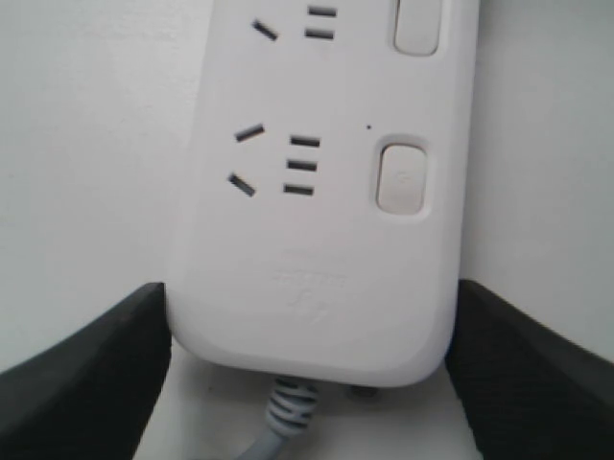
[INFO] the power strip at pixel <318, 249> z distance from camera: 105 millimeters
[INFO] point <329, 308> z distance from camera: 103 millimeters
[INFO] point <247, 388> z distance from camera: 137 millimeters
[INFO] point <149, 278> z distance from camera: 142 millimeters
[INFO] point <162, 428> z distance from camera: 87 millimeters
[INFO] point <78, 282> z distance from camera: 142 millimeters
